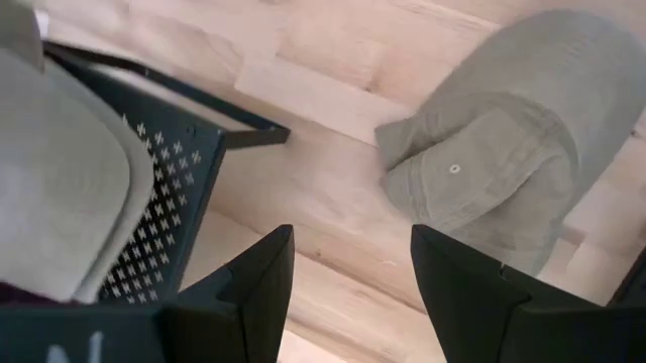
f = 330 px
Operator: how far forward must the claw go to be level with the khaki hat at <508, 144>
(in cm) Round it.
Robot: In the pointing direction, the distance still to close between the jaws and the khaki hat at <508, 144> is 15 centimeters.
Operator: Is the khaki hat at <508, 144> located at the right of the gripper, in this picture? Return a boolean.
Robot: True
